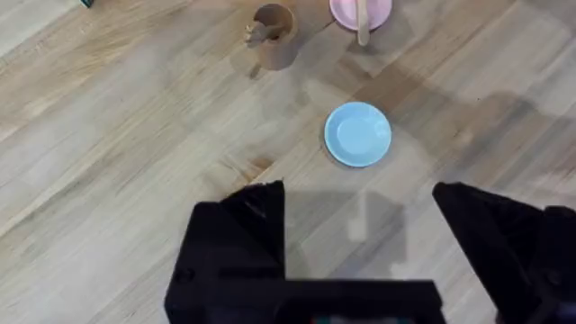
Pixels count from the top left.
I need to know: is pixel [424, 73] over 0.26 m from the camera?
yes

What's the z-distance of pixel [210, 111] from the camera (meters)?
The camera sees pixel [210, 111] at a depth of 0.399 m.

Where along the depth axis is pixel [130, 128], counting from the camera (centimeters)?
The distance between the lens and pixel [130, 128] is 39.3 cm.

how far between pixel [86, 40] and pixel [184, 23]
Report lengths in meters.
The distance of pixel [86, 40] from pixel [184, 23] is about 0.122 m.

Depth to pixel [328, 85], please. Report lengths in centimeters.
Relative to the camera, pixel [328, 85] sits at a depth of 40.9 cm.

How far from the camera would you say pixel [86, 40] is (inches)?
The camera is separated from pixel [86, 40] by 16.1 in.

